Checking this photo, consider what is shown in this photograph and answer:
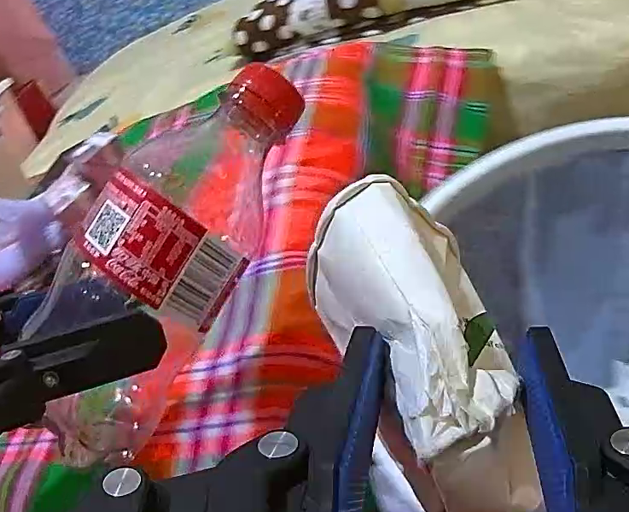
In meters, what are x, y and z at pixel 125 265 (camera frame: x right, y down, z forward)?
(-0.060, 0.004, 0.157)

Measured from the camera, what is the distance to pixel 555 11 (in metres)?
0.573

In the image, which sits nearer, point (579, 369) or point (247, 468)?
point (247, 468)

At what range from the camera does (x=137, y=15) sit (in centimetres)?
146.7

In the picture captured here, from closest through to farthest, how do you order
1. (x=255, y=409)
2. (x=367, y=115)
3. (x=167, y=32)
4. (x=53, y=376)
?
(x=53, y=376)
(x=255, y=409)
(x=367, y=115)
(x=167, y=32)

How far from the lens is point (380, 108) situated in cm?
48.3

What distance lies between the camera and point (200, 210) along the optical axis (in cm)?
16.4

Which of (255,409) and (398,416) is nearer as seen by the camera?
(398,416)

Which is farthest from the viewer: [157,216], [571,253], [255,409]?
[571,253]

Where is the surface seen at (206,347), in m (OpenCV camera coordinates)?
(-0.058, 0.047, 0.271)

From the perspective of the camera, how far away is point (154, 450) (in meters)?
0.233

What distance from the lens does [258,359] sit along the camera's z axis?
245 millimetres

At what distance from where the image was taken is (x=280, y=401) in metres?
0.223

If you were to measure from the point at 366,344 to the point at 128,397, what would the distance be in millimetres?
102

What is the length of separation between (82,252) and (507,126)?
49.8 cm

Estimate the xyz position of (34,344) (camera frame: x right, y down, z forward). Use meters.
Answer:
(-0.083, 0.026, 0.137)

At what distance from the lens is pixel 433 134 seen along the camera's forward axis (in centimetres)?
49.4

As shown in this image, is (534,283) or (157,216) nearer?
(157,216)

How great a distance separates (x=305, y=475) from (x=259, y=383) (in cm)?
15.9

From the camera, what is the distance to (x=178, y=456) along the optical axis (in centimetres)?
22.4

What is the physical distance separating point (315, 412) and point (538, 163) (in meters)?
0.233

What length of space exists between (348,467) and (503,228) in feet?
0.791

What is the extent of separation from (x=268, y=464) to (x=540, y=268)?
272 mm
